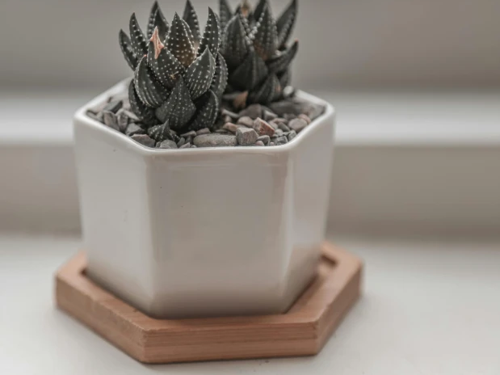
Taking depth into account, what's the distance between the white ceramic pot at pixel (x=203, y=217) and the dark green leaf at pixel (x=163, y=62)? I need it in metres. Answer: About 0.048 m.
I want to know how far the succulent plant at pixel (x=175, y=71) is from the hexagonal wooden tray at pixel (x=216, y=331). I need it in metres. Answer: About 0.081 m.
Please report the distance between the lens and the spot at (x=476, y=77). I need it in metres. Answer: About 0.480 m.
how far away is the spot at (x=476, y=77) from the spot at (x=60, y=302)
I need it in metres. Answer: About 0.199 m.
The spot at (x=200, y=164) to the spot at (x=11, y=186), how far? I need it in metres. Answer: About 0.127 m.
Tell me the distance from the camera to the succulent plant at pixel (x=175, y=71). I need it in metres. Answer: About 0.348 m.
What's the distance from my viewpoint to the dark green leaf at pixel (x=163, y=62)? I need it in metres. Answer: About 0.344 m.
